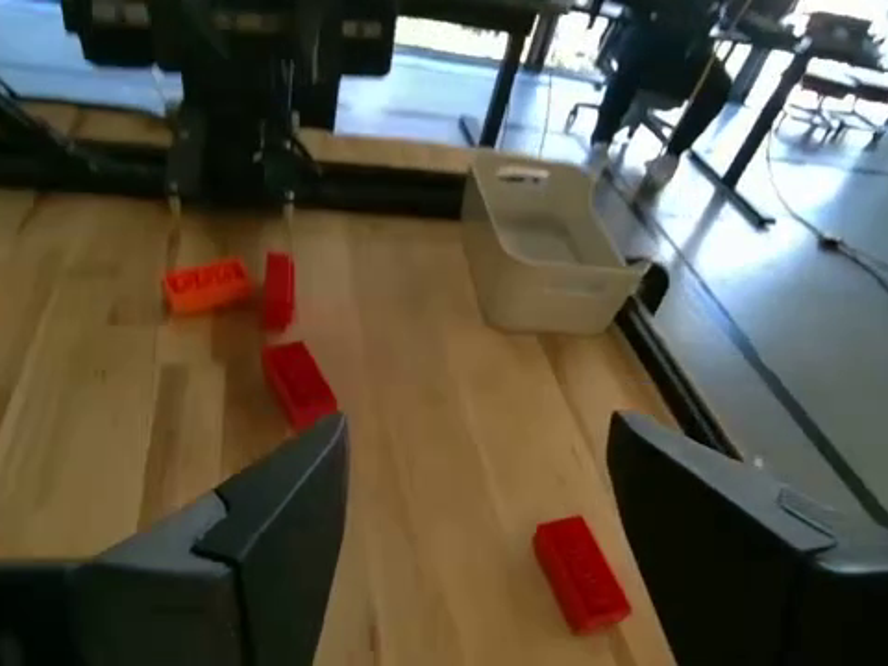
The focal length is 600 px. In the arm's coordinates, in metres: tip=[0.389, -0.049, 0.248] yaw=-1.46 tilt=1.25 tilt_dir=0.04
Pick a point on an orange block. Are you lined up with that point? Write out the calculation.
Orange block: at (202, 287)
Where the gripper would land if lowered vertically: below the image
Gap right in the image ≈ -0.148 m
Gap up in the image ≈ 0.314 m
Image right, in the arm's axes = (cos(yaw), sin(yaw)) = (cos(-1.46), sin(-1.46)) = (0.111, -0.994)
Image up, in the arm's axes = (-sin(yaw), cos(yaw)) = (0.994, 0.111)
Move = gap right * image right + gap up * image up = -0.148 * (0.111, -0.994) + 0.314 * (0.994, 0.111) = (0.296, 0.182) m
Goal = tip + move = (0.389, -0.049) + (0.296, 0.182) = (0.685, 0.133) m
Length of the move = sqrt(0.296^2 + 0.182^2) = 0.347 m
Lined up (within 0.02 m)? 0.347 >= 0.02, so no
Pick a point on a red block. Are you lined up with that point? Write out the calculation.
Red block: at (592, 602)
Where the gripper would land if lowered vertically: below the image
Gap right in the image ≈ 0.134 m
Gap up in the image ≈ 0.098 m
Image right, in the arm's axes = (cos(yaw), sin(yaw)) = (cos(-1.46), sin(-1.46)) = (0.111, -0.994)
Image up, in the arm's axes = (-sin(yaw), cos(yaw)) = (0.994, 0.111)
Move = gap right * image right + gap up * image up = 0.134 * (0.111, -0.994) + 0.098 * (0.994, 0.111) = (0.112, -0.122) m
Goal = tip + move = (0.389, -0.049) + (0.112, -0.122) = (0.501, -0.171) m
Length of the move = sqrt(0.112^2 + (-0.122)^2) = 0.166 m
Lined up (within 0.02 m)? 0.166 >= 0.02, so no
